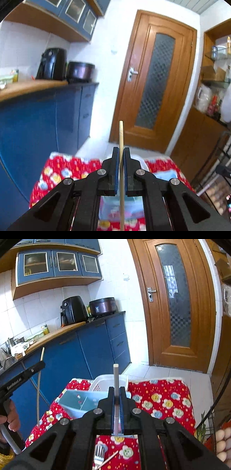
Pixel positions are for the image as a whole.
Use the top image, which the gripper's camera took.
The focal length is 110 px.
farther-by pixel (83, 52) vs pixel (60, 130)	0.488 m
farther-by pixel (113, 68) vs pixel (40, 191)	1.047 m
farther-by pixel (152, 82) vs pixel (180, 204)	1.213 m
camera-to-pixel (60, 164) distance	0.351 m
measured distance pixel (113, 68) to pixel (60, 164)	1.201 m
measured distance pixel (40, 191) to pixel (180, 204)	0.374 m
